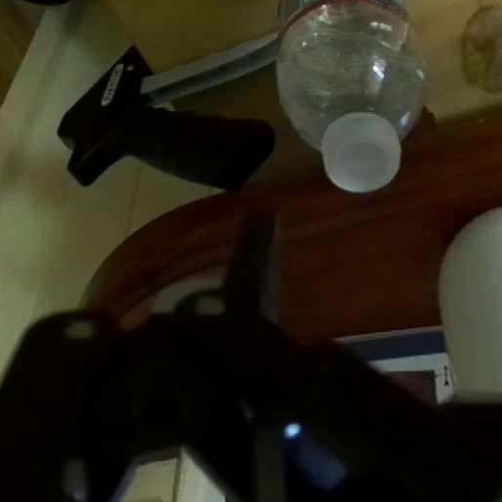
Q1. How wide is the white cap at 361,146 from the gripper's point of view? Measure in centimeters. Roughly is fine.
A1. To grasp the white cap at 361,146, the gripper must open about 3 centimeters.

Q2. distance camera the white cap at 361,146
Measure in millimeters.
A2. The white cap at 361,146 has a depth from the camera of 255 millimeters.

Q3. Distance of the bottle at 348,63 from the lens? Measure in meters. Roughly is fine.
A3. The z-distance from the camera to the bottle at 348,63 is 0.28 meters.

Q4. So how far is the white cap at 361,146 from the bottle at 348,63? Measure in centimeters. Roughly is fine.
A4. The distance from the white cap at 361,146 to the bottle at 348,63 is 4 centimeters.

